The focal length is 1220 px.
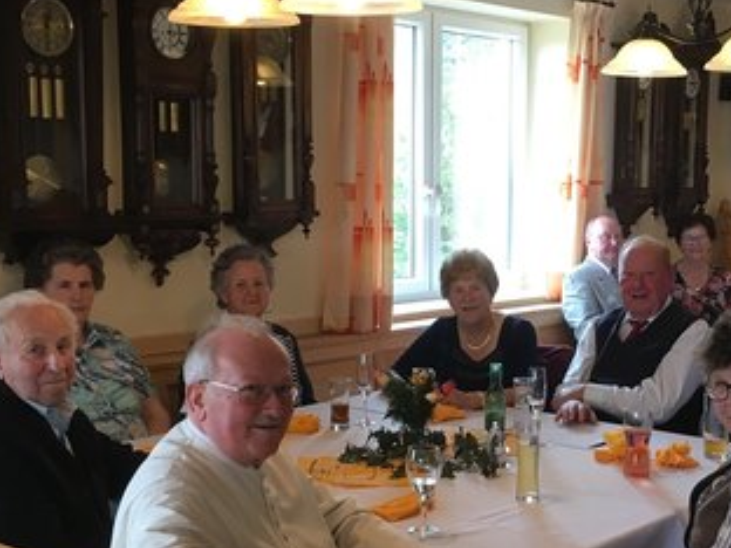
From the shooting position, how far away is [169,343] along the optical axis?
14.8 ft

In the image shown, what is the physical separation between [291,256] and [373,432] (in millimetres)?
1917

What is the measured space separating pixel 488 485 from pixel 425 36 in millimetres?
3372

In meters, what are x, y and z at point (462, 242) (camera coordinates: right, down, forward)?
(0.49, -0.16, 6.10)

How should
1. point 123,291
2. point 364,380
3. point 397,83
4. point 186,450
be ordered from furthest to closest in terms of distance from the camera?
point 397,83, point 123,291, point 364,380, point 186,450

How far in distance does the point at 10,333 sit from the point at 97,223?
159 cm

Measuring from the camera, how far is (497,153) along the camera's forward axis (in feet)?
20.6

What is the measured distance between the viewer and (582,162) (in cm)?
610

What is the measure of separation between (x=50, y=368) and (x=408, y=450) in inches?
34.0

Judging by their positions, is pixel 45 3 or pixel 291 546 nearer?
pixel 291 546

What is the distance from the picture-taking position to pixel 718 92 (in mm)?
7161

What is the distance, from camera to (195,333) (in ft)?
15.0

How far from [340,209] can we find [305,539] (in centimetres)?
281

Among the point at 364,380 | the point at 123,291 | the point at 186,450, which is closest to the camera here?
the point at 186,450

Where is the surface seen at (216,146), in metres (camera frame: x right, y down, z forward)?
(-0.54, -0.46, 4.60)

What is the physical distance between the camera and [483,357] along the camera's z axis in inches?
161

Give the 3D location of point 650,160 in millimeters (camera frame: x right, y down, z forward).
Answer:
(1564, -628, 6628)

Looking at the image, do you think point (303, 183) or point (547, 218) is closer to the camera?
point (303, 183)

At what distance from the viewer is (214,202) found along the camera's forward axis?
4.52 m

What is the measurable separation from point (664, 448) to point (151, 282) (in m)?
2.09

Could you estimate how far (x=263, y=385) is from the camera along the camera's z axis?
7.02ft

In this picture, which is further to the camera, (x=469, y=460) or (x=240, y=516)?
(x=469, y=460)

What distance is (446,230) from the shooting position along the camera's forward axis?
19.6 ft
